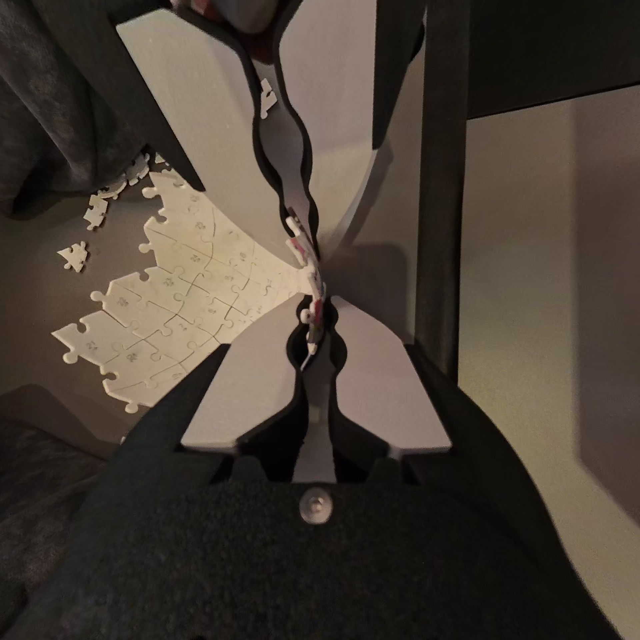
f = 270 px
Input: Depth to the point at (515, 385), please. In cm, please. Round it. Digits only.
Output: 14
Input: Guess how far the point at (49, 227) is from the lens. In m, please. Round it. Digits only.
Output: 0.30
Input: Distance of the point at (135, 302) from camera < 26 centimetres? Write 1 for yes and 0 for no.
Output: 1
